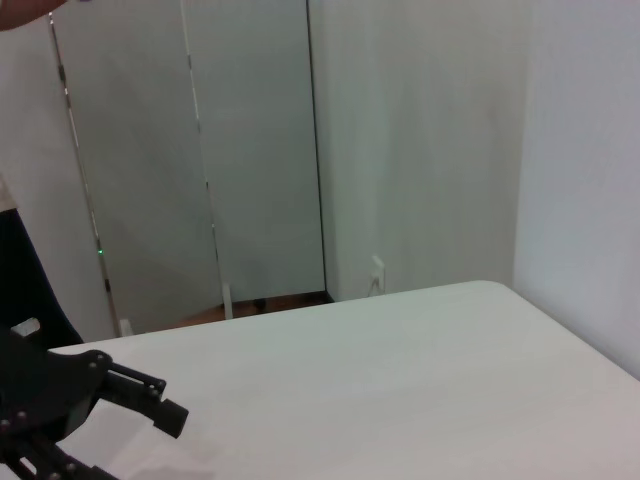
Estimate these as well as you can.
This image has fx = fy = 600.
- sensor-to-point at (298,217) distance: 185.5 centimeters
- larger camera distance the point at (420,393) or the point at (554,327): the point at (554,327)
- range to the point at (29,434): 28.9 centimeters
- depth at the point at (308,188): 182.7 centimeters
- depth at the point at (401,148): 109.7 centimeters
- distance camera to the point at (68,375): 31.6 centimeters
